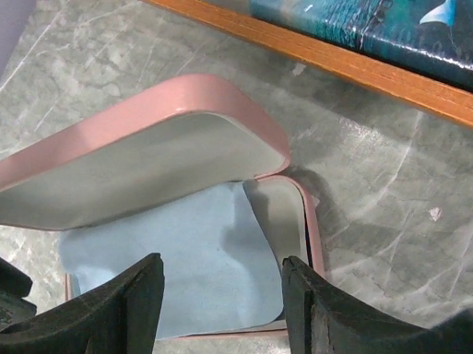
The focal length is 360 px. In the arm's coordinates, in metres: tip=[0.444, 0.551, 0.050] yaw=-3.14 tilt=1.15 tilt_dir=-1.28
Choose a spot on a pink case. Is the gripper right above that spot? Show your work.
Pink case: pixel (152, 140)
Spot straight below the gripper: (262, 263)
Gap right in the picture ~ -0.003 m
Gap up in the picture ~ 0.038 m
Picture right, in the arm's axes = (cos(yaw), sin(yaw)) = (cos(-3.14), sin(-3.14)) = (-1.000, -0.002)
Picture up, in the arm's axes = (-sin(yaw), cos(yaw)) = (0.002, -1.000)
Move = gap right * picture right + gap up * picture up = -0.003 * (-1.000, -0.002) + 0.038 * (0.002, -1.000) = (0.003, -0.038) m
Goal = tip + move = (0.444, 0.551) + (0.003, -0.038) = (0.447, 0.513) m
Distance to move = sqrt(0.003**2 + (-0.038)**2) = 0.038 m
Lined up (within 0.02 m)? 0.038 >= 0.02, so no
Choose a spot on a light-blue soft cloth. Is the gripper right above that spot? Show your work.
Light-blue soft cloth: pixel (222, 274)
Spot straight below the gripper: (262, 263)
Gap right in the picture ~ -0.022 m
Gap up in the picture ~ -0.005 m
Picture right, in the arm's axes = (cos(yaw), sin(yaw)) = (cos(-3.14), sin(-3.14)) = (-1.000, -0.002)
Picture up, in the arm's axes = (-sin(yaw), cos(yaw)) = (0.002, -1.000)
Move = gap right * picture right + gap up * picture up = -0.022 * (-1.000, -0.002) + (-0.005) * (0.002, -1.000) = (0.022, 0.005) m
Goal = tip + move = (0.444, 0.551) + (0.022, 0.005) = (0.466, 0.556) m
Distance to move = sqrt(0.022**2 + 0.005**2) = 0.023 m
Lined up (within 0.02 m)? 0.023 >= 0.02, so no
